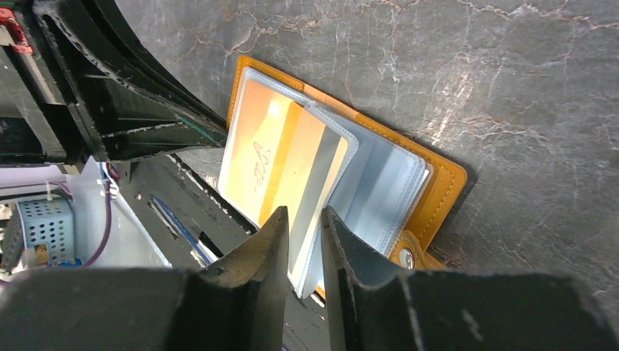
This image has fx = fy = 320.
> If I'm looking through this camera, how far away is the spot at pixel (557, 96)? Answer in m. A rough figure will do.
Looks like 0.11 m.
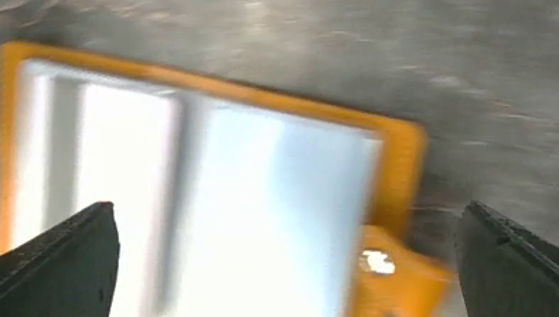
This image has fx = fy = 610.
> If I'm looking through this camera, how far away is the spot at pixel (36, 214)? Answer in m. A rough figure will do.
Looks like 0.23 m.
